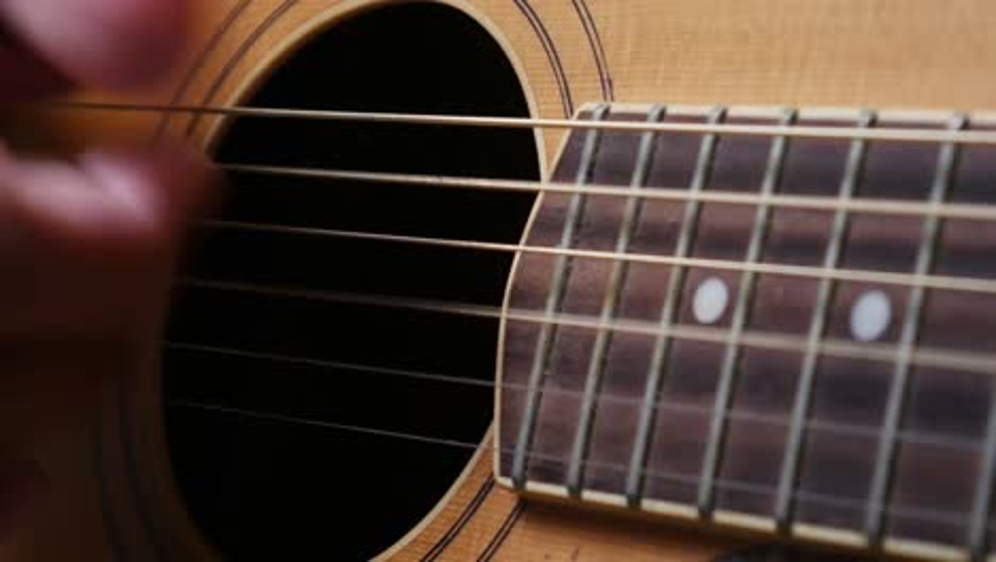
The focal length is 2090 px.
Judging from the image, the fret at (907,345) is about 5.7 cm long.
